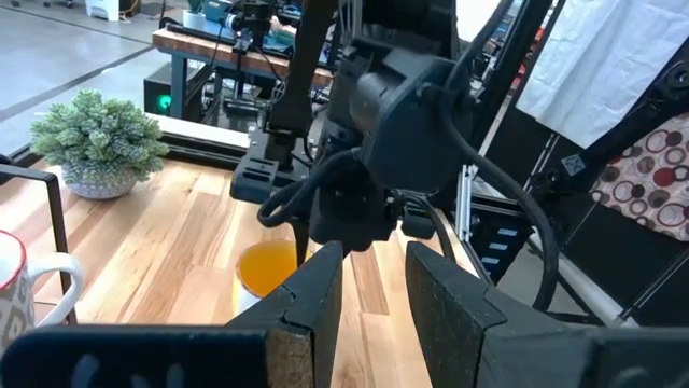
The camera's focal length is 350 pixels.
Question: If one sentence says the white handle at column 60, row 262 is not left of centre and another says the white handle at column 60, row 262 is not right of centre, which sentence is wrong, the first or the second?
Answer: The first

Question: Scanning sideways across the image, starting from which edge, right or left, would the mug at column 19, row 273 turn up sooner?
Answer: Left

